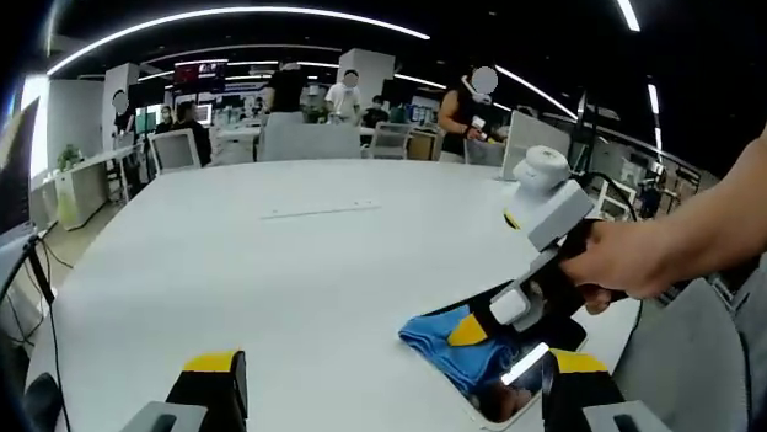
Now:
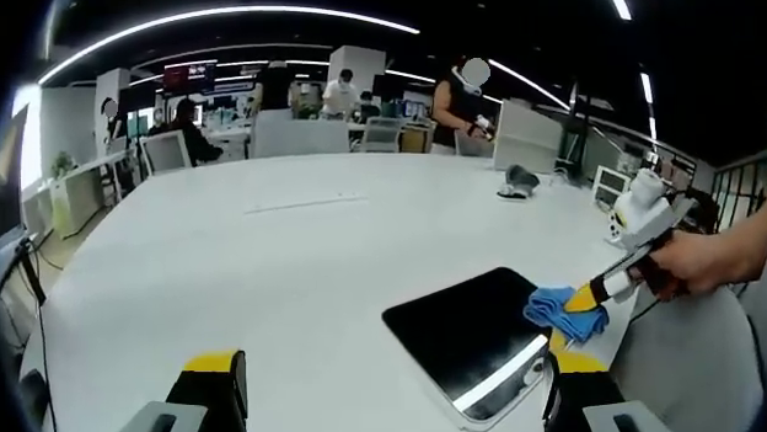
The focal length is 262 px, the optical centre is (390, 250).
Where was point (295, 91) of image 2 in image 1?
[304, 93]
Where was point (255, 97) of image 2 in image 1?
[264, 98]
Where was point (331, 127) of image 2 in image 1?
[342, 132]
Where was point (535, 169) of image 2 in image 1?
hidden
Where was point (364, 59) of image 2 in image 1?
[373, 63]
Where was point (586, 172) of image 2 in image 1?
[592, 182]
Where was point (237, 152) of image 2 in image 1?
[246, 152]
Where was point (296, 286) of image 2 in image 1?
[316, 295]
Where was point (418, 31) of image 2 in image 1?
[428, 37]
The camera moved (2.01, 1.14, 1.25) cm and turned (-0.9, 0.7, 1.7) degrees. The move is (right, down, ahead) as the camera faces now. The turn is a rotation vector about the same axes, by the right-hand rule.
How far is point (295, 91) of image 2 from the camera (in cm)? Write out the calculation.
In image 1: (304, 93)
Lens distortion: too large to triangulate
Depth ≈ 201.2 cm
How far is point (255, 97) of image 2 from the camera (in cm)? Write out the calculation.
In image 1: (264, 98)
Lens distortion: too large to triangulate
Depth ≈ 188.7 cm
